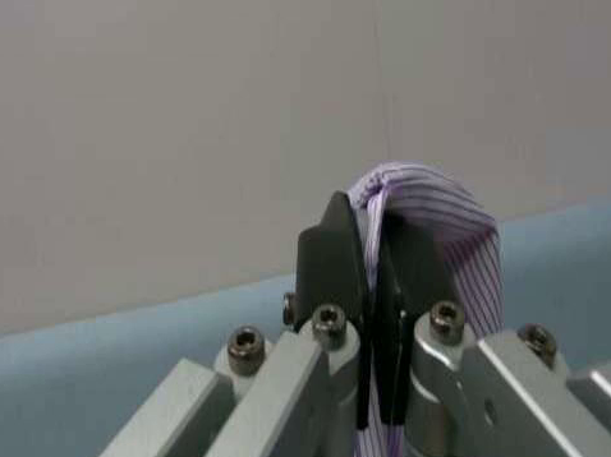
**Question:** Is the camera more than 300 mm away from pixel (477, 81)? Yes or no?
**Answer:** Yes

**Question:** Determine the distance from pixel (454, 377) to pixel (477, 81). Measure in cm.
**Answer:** Approx. 64.9 cm

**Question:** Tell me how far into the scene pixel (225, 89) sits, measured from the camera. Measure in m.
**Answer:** Approx. 0.656 m

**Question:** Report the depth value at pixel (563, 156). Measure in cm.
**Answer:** Approx. 65.7 cm

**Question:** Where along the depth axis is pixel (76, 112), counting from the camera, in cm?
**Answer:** Approx. 65.8 cm

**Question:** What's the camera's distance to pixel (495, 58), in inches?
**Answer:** Approx. 25.7 in

